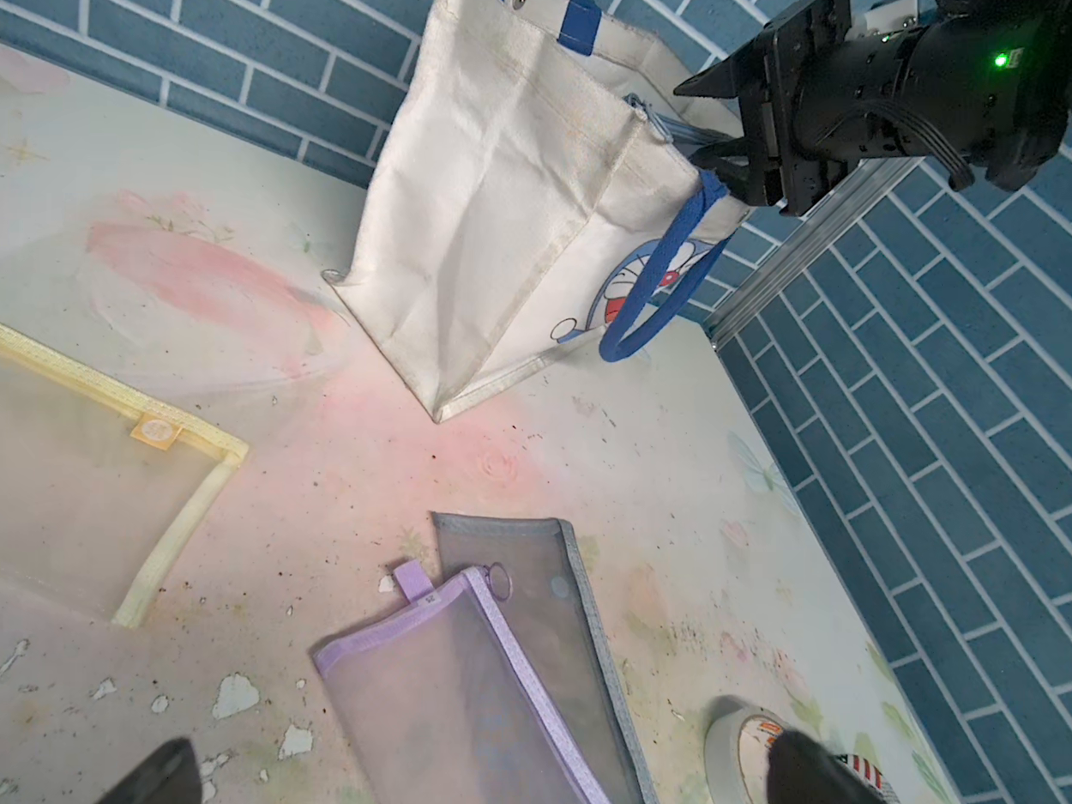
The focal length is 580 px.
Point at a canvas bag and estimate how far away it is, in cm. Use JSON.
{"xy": [532, 183], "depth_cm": 36.6}
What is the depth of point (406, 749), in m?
0.30
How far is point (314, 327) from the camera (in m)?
0.43
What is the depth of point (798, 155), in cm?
31.8
